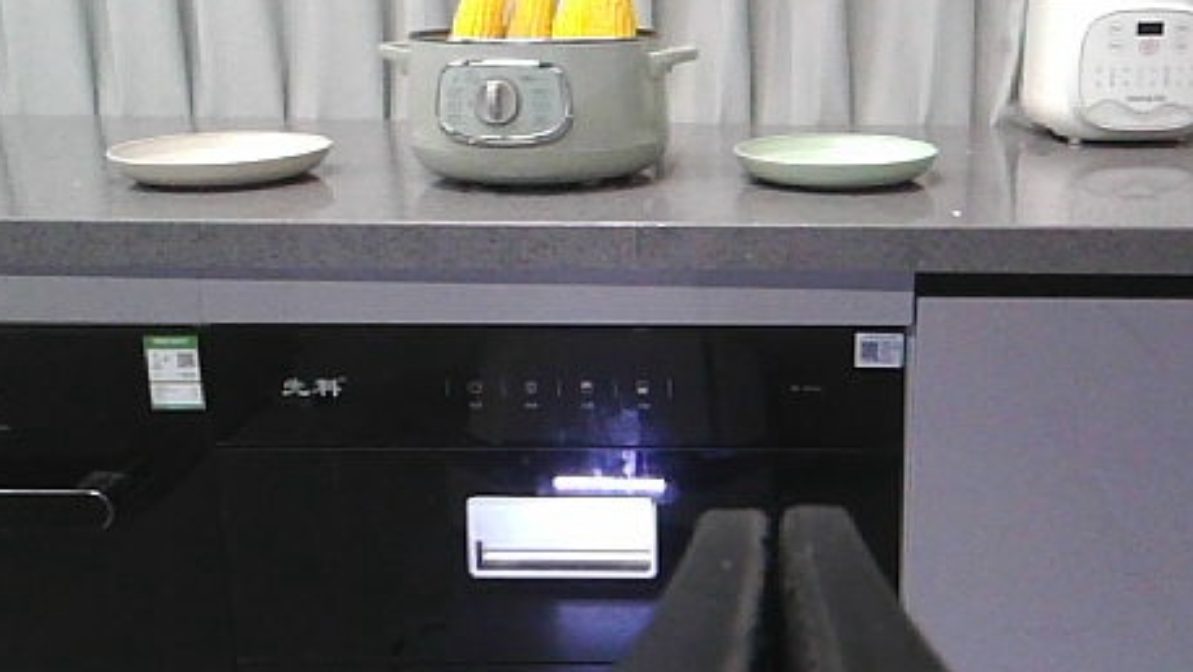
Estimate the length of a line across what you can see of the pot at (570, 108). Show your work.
Physical span ≈ 22.8 cm
Opposite edges: (410, 108), (665, 108)
Span in pixels = 665 − 410 = 255 px
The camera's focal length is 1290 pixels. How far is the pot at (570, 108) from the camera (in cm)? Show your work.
Distance = focal length × physical span ÷ span in pixels = 1290 × 22.8 ÷ 255 = 115.3 cm
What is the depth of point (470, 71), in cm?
111.4
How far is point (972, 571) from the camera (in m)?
1.115
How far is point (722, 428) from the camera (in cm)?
109.0
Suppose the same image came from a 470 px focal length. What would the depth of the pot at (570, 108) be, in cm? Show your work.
Distance = focal length × physical span ÷ span in pixels = 470 × 22.8 ÷ 255 = 42.0 cm
